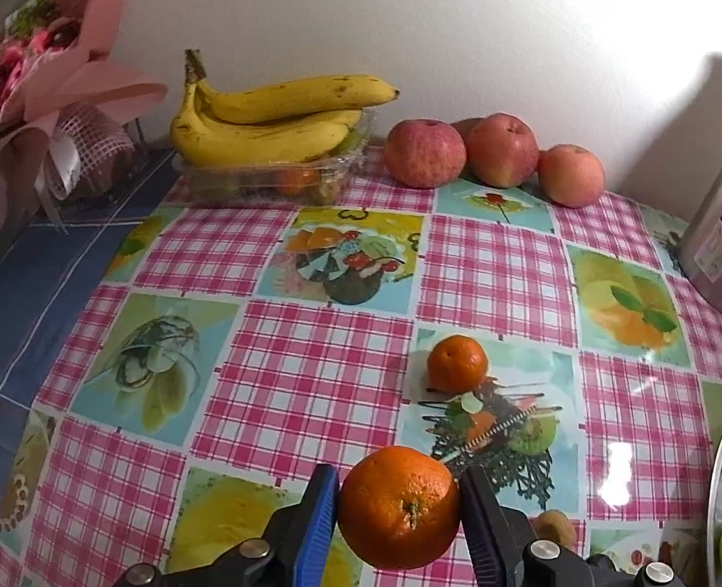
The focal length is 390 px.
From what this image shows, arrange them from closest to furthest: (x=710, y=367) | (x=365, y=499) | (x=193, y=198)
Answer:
(x=365, y=499) → (x=710, y=367) → (x=193, y=198)

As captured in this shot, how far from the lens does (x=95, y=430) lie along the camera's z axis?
0.726 feet

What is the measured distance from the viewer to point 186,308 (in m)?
0.289

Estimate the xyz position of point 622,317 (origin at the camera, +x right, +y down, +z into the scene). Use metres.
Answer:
(0.214, 0.011, 0.272)

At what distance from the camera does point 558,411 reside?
0.736 ft

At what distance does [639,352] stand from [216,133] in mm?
415

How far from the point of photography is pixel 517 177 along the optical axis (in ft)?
1.211

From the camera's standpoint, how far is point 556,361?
0.249 meters

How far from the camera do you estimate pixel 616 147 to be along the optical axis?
0.367 metres

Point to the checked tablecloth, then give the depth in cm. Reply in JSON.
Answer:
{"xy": [324, 356], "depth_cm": 25.7}

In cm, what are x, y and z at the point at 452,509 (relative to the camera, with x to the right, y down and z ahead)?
(2.6, 6.2, 9.9)

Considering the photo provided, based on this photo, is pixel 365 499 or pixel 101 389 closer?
pixel 365 499

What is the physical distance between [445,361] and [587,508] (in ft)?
0.422

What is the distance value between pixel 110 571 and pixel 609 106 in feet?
1.964

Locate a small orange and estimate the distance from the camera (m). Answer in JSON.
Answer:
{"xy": [456, 363], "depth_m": 0.219}

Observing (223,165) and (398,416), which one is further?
(223,165)

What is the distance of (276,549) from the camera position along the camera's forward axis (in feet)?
0.234

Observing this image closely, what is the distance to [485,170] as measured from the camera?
37.6 cm

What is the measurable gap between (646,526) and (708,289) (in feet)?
0.883

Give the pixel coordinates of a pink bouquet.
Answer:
[37,94]
